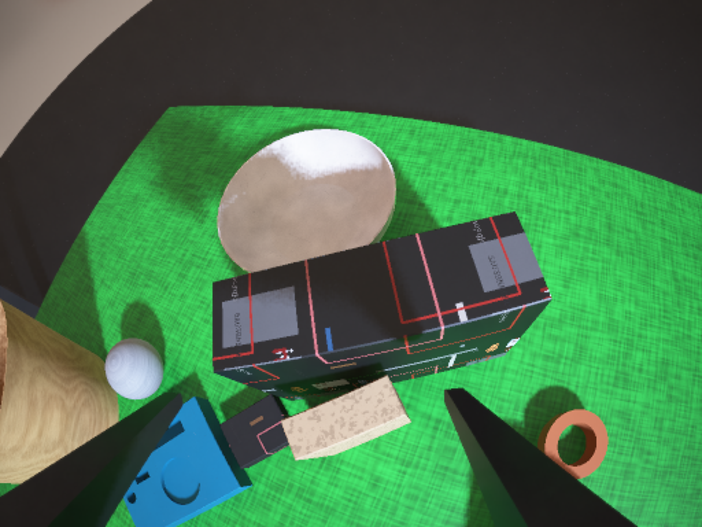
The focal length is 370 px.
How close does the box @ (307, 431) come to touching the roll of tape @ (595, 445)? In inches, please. around 3.9 inches
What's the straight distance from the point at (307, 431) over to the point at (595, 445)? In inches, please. around 8.0 inches
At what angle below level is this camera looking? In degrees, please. around 61 deg
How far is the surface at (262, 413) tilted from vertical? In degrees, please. around 90 deg
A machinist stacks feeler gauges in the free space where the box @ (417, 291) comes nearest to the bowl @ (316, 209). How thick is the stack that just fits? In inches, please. around 1.1 inches
